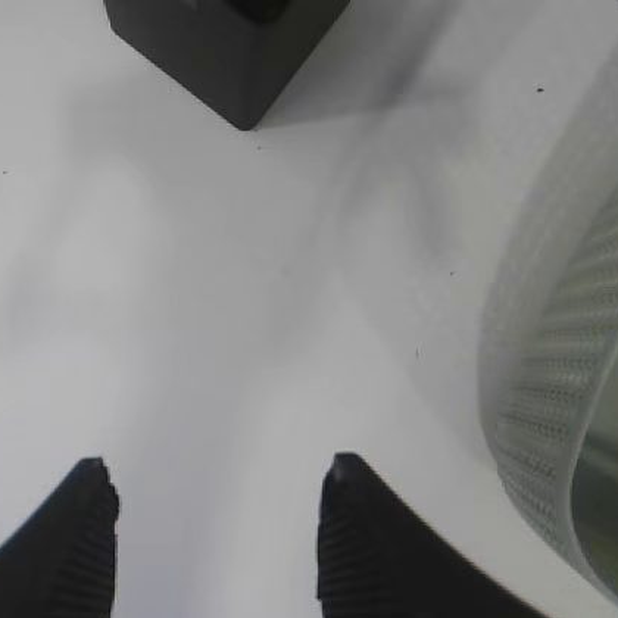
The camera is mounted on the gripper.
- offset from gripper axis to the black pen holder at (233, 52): right: 1 centimetre, then up: 6 centimetres
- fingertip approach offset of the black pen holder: 14 centimetres
